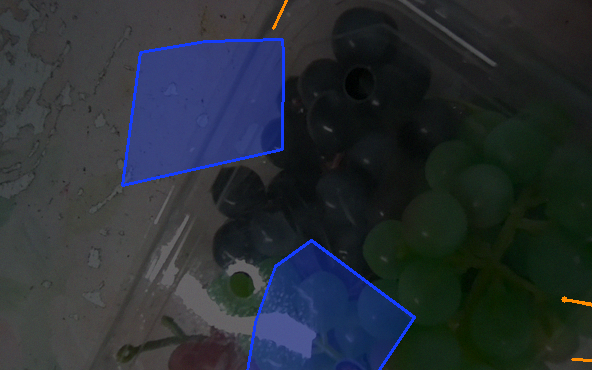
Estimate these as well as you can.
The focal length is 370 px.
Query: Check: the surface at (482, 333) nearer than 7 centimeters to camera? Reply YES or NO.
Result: NO
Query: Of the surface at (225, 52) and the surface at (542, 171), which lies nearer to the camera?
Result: surface at (542, 171)
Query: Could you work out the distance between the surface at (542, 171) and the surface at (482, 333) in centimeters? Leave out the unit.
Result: 5.1
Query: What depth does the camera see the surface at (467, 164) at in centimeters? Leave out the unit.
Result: 11.7
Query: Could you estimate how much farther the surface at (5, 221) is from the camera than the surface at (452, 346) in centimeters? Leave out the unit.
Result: 15.3
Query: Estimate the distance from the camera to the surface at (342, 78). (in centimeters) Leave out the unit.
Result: 11.9
